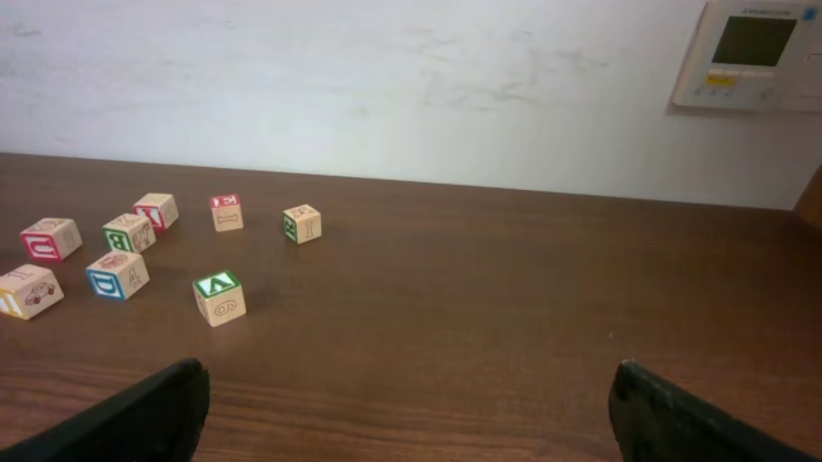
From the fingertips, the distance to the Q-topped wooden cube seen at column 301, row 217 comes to 0.375 m.
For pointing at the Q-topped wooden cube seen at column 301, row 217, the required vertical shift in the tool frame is down.
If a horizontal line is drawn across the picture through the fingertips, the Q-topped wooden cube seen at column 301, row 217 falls above it.
